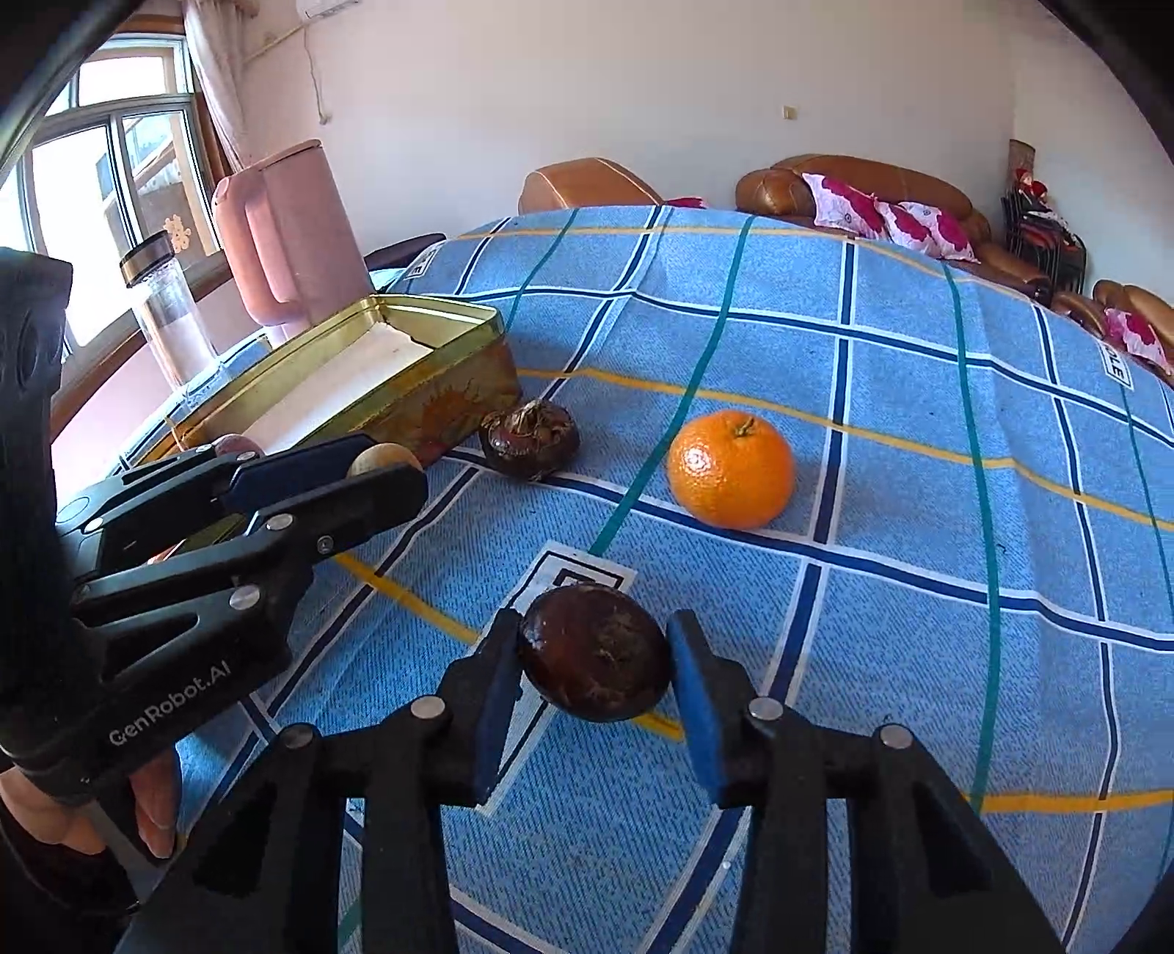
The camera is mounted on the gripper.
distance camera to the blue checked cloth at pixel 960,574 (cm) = 12.8
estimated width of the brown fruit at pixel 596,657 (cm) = 3.9
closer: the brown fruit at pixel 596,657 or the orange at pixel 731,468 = brown fruit
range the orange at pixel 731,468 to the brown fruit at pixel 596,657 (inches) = 3.2
